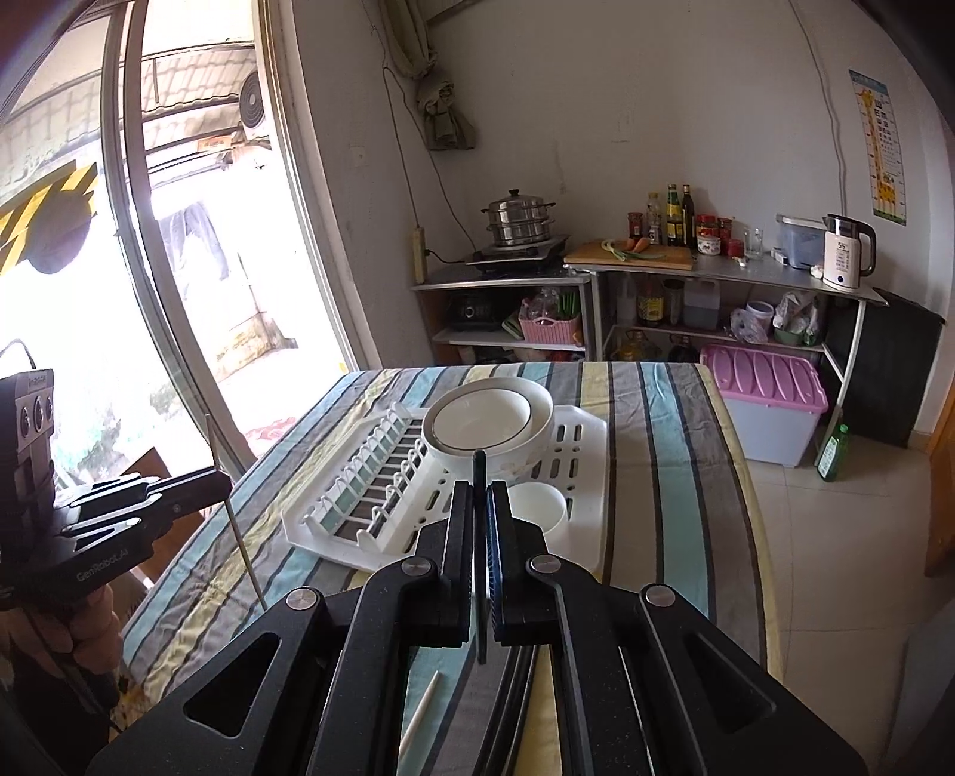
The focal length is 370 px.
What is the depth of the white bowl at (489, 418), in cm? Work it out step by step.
True size ~ 11.4 cm
Opposite edges: (434, 421), (529, 421)
Apparent size = 529 - 434 = 95 px
Distance = focal length * true size / apparent size = 370 * 11.4 / 95 = 44.4 cm
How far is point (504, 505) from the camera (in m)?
0.103
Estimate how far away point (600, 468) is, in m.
0.399
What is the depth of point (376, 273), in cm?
130.9
